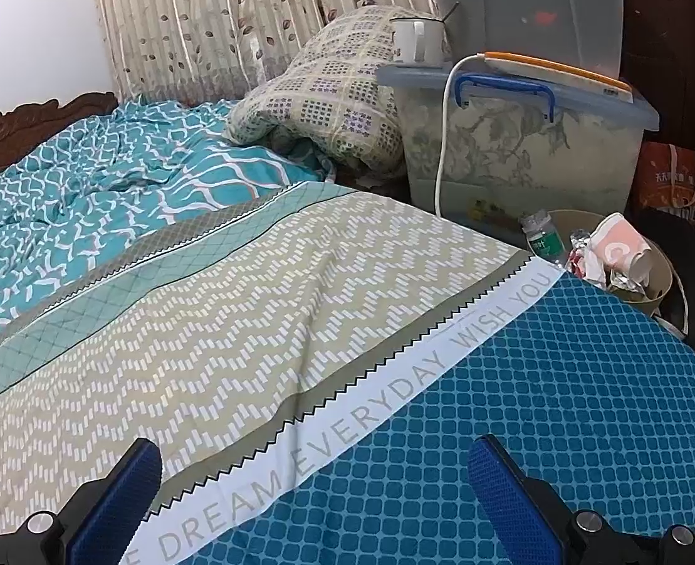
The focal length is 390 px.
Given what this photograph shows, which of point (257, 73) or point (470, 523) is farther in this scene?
point (257, 73)

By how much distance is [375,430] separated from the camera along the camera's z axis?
252 millimetres

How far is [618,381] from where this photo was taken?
250 millimetres

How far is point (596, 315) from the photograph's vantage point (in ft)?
1.026

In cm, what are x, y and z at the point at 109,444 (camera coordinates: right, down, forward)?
(-20.2, 13.3, 26.0)

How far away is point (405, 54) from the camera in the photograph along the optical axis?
549mm

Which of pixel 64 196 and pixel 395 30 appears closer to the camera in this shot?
pixel 395 30

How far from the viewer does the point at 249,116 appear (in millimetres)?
742

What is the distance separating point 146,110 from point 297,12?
1.050 metres

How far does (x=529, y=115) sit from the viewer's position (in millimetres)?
499

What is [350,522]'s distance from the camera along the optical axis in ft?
0.648

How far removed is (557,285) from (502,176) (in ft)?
0.981

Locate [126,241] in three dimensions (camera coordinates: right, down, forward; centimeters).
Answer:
(-39.0, -8.6, 60.7)

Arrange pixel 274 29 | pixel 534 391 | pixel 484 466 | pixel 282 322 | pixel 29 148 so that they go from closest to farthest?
pixel 484 466, pixel 534 391, pixel 282 322, pixel 274 29, pixel 29 148

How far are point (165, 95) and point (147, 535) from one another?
2.188 metres

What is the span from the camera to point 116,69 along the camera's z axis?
1.802 metres

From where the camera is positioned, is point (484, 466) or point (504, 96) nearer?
point (484, 466)

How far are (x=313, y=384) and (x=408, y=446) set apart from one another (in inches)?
3.66

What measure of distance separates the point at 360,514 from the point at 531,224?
389 millimetres

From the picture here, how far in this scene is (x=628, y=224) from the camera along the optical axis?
414 millimetres

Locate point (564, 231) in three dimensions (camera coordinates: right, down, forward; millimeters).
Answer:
(327, -86, 514)

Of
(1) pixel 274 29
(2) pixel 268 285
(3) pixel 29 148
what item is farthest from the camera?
(3) pixel 29 148

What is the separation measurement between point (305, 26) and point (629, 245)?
1337 millimetres
